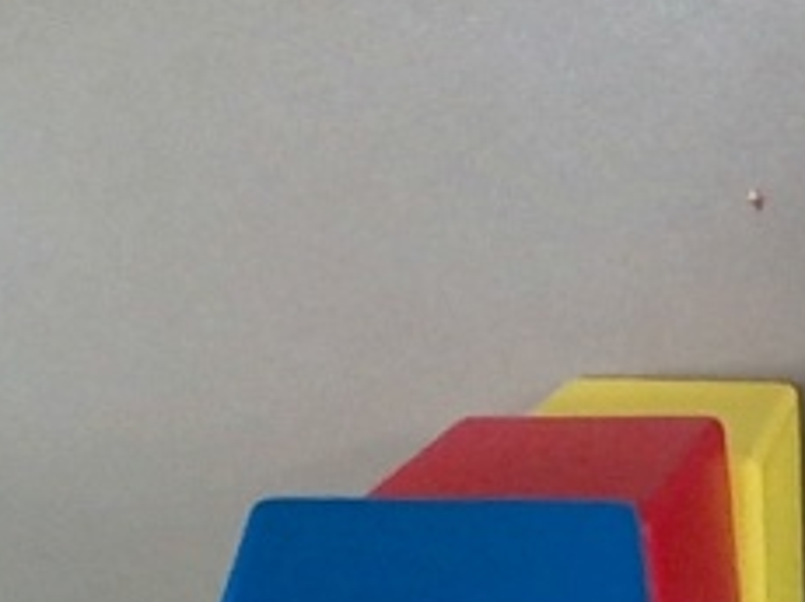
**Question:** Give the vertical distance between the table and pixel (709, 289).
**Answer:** 0.0 in.

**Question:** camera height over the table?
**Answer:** 10.6 in.

